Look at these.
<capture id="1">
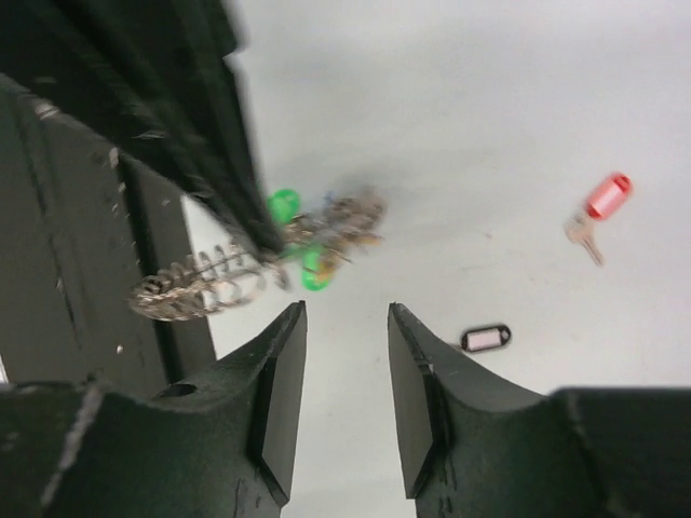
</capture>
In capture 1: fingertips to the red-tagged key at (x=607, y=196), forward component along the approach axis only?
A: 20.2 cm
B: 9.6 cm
A
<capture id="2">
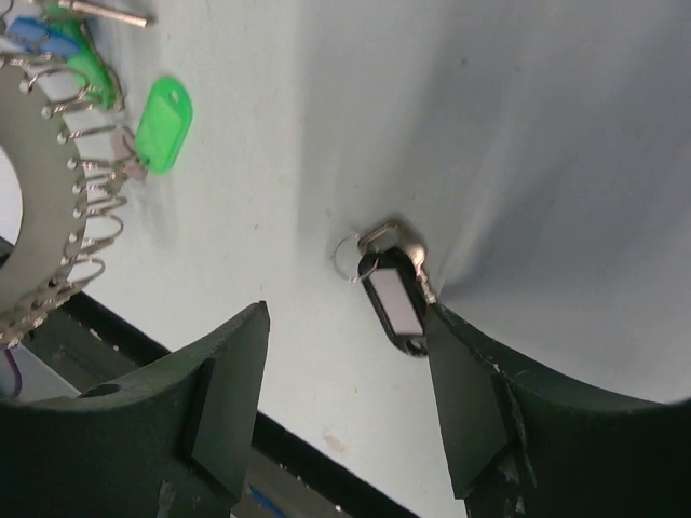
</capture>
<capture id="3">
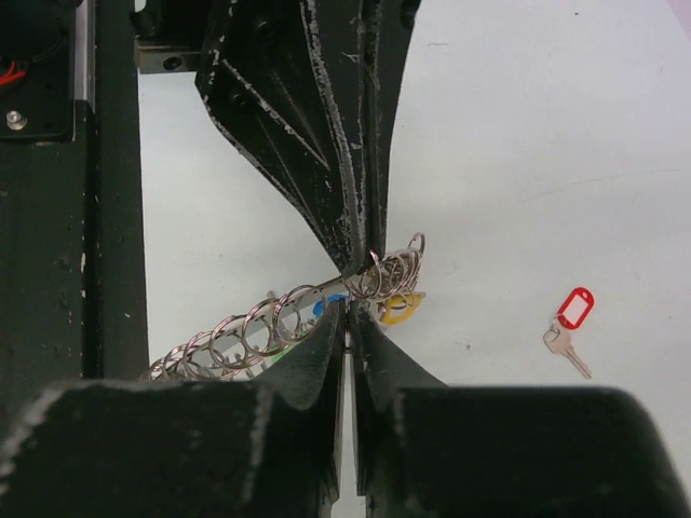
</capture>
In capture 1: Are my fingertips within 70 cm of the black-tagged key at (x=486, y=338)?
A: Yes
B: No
A
